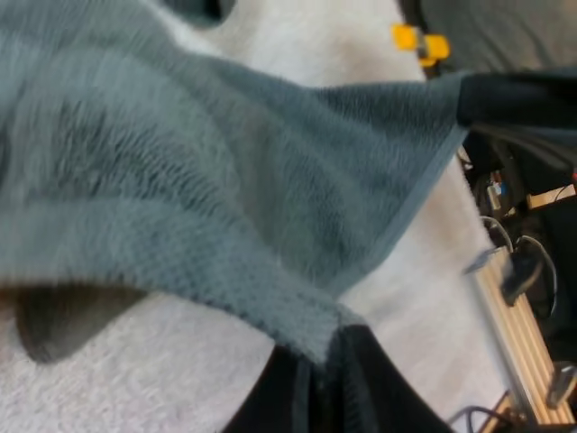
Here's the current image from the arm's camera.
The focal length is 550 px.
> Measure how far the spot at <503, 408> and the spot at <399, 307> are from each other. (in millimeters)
about 169mm
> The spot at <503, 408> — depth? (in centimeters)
about 53.9cm
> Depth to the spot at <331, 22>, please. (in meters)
about 0.530m
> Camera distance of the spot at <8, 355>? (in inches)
about 9.9in
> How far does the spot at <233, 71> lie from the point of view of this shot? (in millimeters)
about 342mm
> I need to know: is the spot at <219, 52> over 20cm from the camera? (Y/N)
Y
